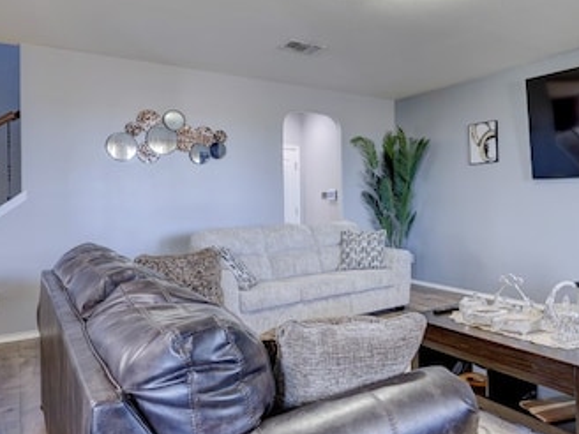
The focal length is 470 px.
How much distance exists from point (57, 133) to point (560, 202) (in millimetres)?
4758

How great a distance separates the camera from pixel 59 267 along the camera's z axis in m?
2.47

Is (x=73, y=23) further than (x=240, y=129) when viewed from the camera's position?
No

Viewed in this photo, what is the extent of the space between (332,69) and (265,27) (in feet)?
4.46

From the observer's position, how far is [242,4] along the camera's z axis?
3337 millimetres

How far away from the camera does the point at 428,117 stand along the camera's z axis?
5.91 metres

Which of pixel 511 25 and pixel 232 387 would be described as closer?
pixel 232 387

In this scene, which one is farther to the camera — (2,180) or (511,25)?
(2,180)

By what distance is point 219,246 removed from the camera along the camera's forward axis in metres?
4.26

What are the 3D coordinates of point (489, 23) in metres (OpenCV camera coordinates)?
(1.60, -1.53, 3.52)

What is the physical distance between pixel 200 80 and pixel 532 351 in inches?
165

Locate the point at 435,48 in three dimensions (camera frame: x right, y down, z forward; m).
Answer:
(1.36, -1.56, 4.17)

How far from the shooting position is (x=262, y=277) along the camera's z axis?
4360 mm

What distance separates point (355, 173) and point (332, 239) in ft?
5.21

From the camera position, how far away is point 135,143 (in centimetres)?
477

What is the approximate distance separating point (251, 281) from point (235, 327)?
2.97 metres

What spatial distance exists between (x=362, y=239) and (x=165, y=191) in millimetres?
2057

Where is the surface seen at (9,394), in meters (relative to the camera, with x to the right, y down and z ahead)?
(-1.68, 1.08, 3.18)

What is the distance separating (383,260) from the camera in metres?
4.75

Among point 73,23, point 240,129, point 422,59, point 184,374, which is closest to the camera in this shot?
point 184,374

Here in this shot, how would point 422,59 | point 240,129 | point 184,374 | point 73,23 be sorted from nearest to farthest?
1. point 184,374
2. point 73,23
3. point 422,59
4. point 240,129

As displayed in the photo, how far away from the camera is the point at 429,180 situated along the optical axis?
5912 mm

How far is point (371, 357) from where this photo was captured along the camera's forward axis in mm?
1330
